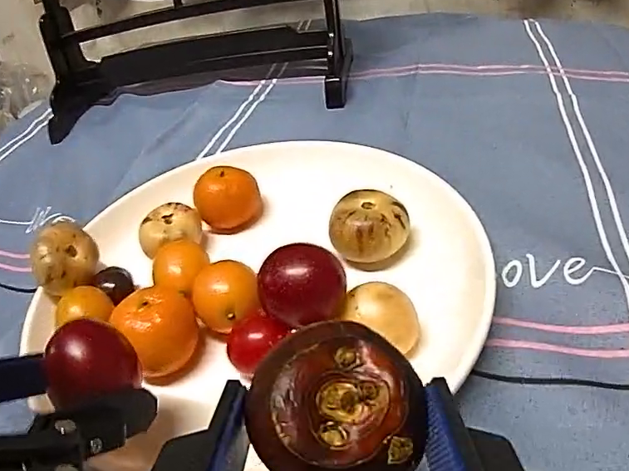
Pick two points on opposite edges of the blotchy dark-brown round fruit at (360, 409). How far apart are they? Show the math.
Physical span ~ 3.9 cm
Opposite edges: (245, 409), (425, 409)
Apparent span = 425 - 245 = 180 px
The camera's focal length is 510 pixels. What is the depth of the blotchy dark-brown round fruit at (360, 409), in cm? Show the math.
Distance = focal length * physical span / apparent span = 510 * 3.9 / 180 = 11.1 cm
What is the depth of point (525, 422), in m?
0.205
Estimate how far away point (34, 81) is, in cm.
132.5
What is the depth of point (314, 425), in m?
0.104
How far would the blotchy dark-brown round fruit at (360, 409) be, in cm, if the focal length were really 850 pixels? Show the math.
Distance = focal length * physical span / apparent span = 850 * 3.9 / 180 = 18.4 cm
